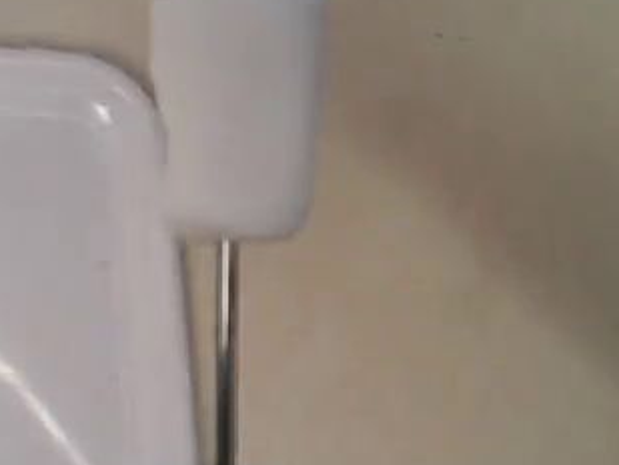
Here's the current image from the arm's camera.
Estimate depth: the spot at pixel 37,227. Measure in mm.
309 millimeters

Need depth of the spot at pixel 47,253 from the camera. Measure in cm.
30.8 centimeters

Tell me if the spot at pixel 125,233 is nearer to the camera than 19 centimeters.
Nope

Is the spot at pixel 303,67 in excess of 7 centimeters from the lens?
Yep

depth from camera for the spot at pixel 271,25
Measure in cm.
10.0 centimeters

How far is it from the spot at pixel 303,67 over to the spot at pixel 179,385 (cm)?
23.0 centimeters

